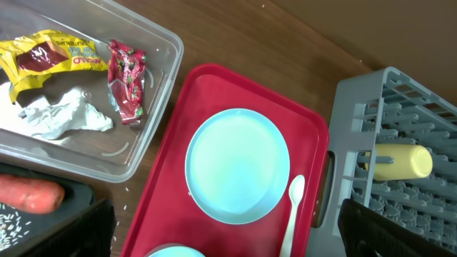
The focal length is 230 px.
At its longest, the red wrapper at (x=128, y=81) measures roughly 10.9 centimetres.
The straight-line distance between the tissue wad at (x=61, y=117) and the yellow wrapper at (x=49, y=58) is 7.1 centimetres.
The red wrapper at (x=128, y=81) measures 4.5 centimetres across.
